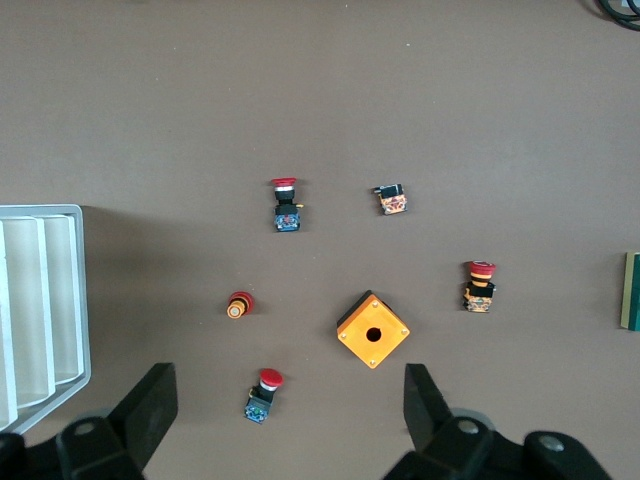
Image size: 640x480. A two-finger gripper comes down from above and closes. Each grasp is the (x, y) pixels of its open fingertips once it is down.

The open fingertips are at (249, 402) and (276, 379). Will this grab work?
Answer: No

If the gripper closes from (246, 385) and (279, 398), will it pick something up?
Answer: Yes

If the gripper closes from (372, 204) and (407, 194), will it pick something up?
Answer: Yes

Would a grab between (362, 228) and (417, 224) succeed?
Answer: No

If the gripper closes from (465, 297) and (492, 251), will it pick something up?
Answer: No

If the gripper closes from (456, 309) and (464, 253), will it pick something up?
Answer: No

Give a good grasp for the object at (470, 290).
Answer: [[452, 280], [503, 288]]

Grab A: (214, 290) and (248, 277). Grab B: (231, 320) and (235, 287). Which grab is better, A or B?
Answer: B

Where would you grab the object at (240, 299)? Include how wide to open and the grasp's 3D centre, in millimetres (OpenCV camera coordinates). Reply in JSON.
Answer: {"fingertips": [[223, 287], [258, 321]], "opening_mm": 74, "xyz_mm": [-125, 92, 593]}

